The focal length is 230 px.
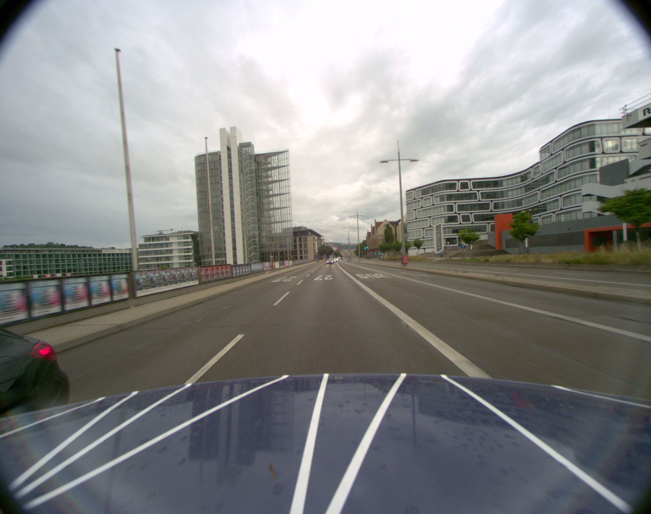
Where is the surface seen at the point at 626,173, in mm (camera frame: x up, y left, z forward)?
(12888, -44973, 34315)

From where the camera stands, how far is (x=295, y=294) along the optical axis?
10.8m

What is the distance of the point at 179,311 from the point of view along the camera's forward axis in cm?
760

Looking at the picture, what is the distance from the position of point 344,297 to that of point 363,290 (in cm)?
200

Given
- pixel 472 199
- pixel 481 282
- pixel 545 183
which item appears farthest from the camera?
pixel 472 199

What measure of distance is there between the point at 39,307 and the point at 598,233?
52.9m

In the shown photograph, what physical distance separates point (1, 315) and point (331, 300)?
790 centimetres

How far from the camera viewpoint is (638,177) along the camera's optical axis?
94.3ft

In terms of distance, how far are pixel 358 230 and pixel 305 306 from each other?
2152 inches

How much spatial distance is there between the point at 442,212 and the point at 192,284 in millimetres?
79220

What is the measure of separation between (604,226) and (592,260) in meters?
21.7

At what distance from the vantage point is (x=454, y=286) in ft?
34.9

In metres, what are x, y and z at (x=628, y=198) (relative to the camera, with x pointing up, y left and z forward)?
(4.50, -22.41, 16.98)

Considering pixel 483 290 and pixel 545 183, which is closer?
pixel 483 290

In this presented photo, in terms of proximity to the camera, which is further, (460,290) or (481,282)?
(481,282)

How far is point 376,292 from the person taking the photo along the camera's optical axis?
32.1ft

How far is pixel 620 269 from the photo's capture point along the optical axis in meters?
15.3

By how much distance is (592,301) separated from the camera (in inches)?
269

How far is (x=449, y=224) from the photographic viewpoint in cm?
7352

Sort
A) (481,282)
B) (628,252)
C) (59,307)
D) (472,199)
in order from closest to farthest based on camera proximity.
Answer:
(59,307) → (481,282) → (628,252) → (472,199)

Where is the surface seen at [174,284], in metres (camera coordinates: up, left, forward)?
(-1.03, 6.39, 9.59)

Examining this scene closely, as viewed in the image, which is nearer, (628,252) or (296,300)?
(296,300)

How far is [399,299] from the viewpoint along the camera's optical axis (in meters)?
8.30
